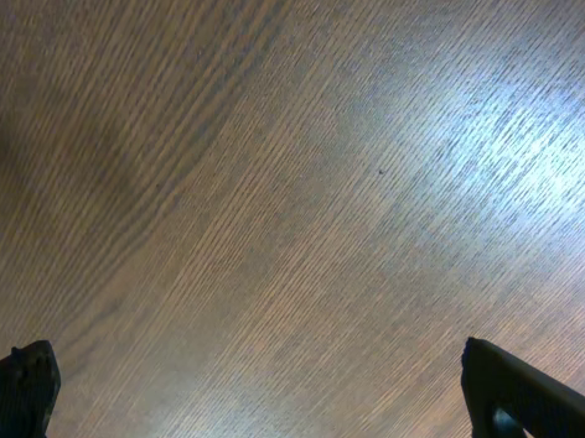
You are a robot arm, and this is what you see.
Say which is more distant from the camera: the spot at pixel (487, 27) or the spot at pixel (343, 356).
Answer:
The spot at pixel (343, 356) lies farther out.
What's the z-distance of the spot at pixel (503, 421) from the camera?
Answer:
About 8.1 cm from the camera.
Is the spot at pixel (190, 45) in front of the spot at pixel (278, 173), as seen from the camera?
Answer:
Yes
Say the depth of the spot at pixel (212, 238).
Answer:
Its depth is about 21.6 cm.
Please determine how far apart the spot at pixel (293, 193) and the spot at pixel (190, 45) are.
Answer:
About 8.8 cm, straight-line.
